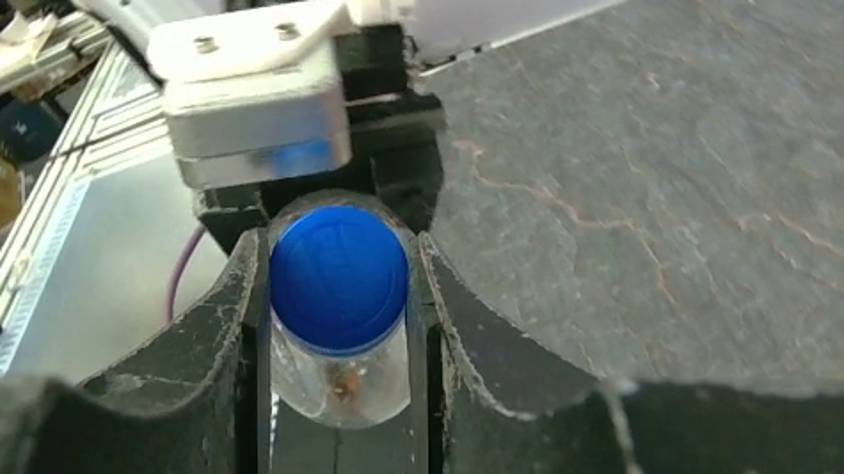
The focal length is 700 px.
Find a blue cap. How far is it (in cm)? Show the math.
Location: (340, 261)
Endpoints: (339, 206), (339, 354)
Size in the image = 354 - 206 = 148 px
Real size ≈ 2.7 cm
Distance = focal length · real size / size in the image = 700 · 2.7 / 148 = 12.8 cm
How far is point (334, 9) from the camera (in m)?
0.176
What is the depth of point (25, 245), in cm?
90.2
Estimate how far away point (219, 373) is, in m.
0.078
